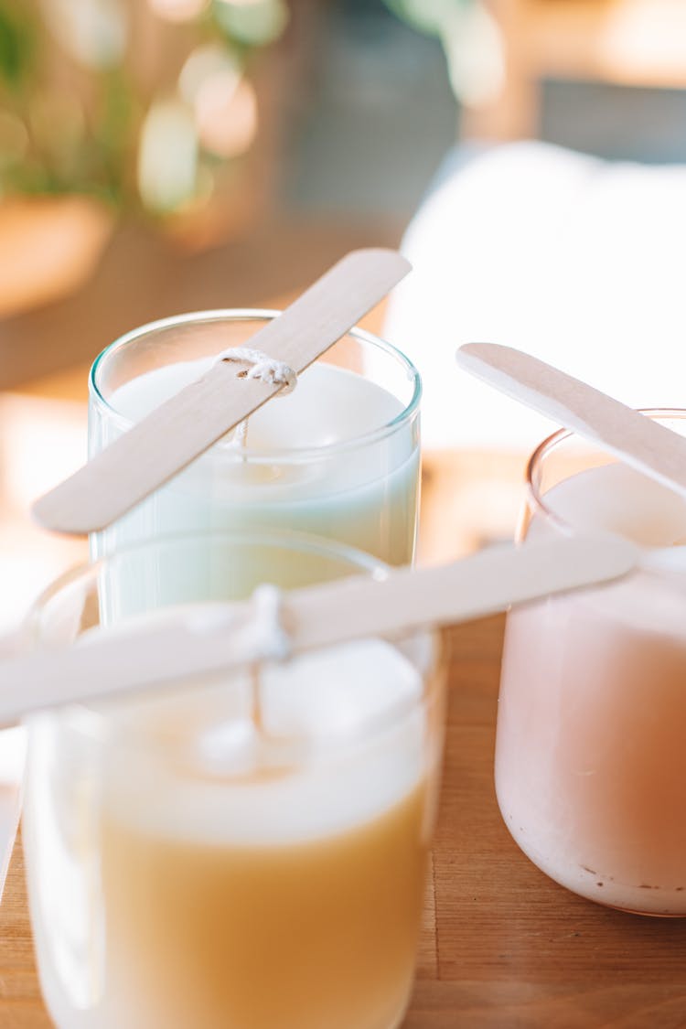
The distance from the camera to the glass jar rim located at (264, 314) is 0.524 m.
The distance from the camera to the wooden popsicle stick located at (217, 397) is 0.455 m.
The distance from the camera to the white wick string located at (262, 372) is 0.464 m.
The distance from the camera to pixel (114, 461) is 0.431 m.
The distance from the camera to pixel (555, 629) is 0.454 m.
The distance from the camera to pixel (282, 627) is 0.381 m.
